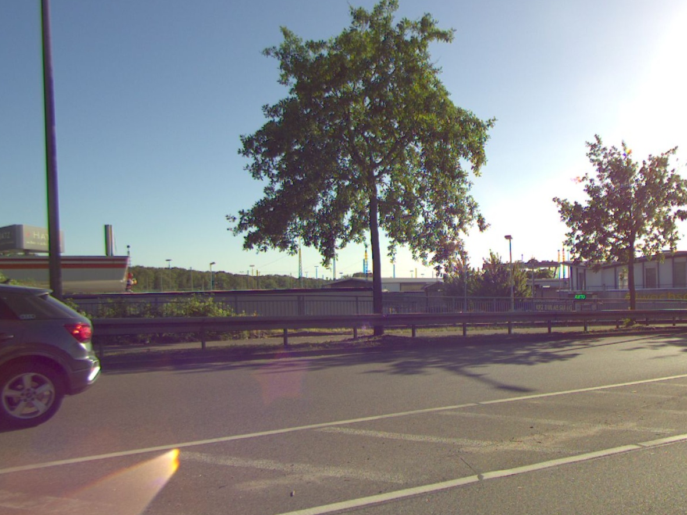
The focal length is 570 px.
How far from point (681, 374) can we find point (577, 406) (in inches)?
173

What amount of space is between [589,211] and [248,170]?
13.5m

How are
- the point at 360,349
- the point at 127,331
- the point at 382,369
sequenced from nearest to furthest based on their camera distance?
the point at 127,331, the point at 382,369, the point at 360,349

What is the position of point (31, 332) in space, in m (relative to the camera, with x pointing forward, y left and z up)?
(6.53, 3.33, -0.79)

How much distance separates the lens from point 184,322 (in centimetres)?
740

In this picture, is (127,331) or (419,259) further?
(419,259)

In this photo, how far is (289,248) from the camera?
17690mm

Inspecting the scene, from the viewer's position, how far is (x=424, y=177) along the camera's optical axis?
1814 centimetres

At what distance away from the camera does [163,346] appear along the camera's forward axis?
713 cm

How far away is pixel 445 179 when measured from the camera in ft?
50.8

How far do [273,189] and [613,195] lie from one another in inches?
583

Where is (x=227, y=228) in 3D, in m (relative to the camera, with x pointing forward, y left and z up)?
(14.76, 2.84, 0.69)

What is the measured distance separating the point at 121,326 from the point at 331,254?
455 inches

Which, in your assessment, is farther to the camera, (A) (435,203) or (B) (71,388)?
(A) (435,203)

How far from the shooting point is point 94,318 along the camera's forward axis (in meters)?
6.93

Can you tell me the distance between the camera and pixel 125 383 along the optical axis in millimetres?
7035

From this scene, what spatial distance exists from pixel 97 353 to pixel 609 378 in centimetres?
815

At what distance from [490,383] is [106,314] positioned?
5739 millimetres

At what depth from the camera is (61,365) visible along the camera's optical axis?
6.62 meters

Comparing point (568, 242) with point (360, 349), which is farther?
point (568, 242)

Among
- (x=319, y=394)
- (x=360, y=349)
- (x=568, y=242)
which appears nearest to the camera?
(x=319, y=394)

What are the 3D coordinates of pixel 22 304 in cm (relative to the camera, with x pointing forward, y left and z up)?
(697, 363, -53)

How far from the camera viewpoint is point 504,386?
8781mm
